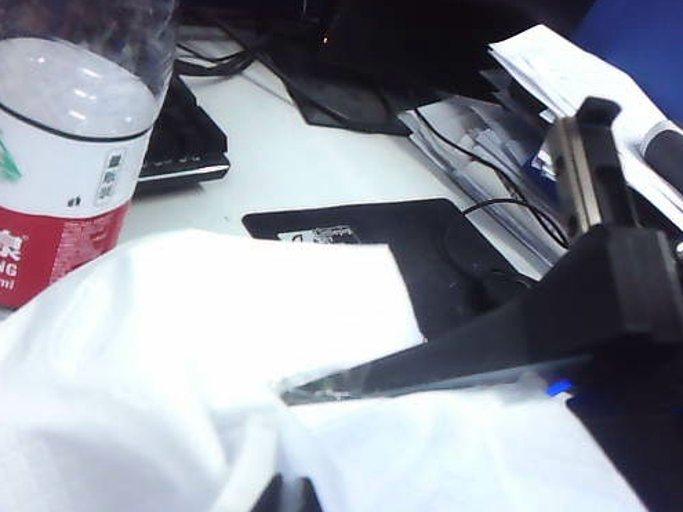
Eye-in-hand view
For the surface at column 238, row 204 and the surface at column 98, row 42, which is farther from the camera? surface at column 238, row 204
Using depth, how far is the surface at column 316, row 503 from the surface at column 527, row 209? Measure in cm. 52.6
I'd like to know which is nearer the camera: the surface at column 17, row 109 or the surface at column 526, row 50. surface at column 17, row 109
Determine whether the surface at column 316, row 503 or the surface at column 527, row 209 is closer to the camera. surface at column 316, row 503
